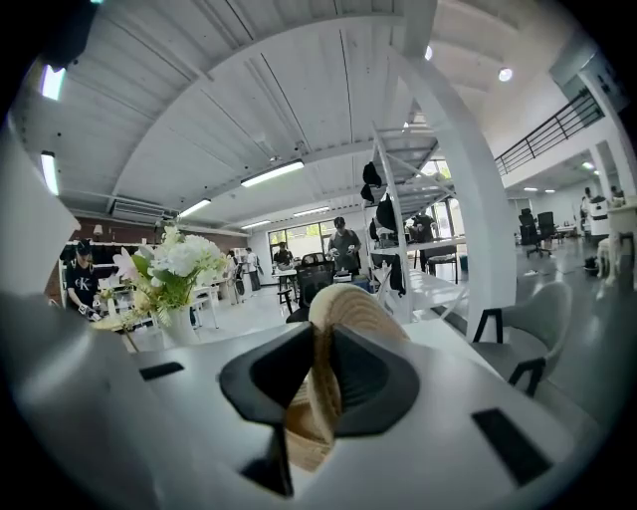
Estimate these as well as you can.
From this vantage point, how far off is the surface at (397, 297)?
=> About 120 centimetres.
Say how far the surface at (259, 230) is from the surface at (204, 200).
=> About 255 centimetres.
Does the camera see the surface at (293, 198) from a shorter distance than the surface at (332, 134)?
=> No.
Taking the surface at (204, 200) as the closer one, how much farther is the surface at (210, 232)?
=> About 207 centimetres.
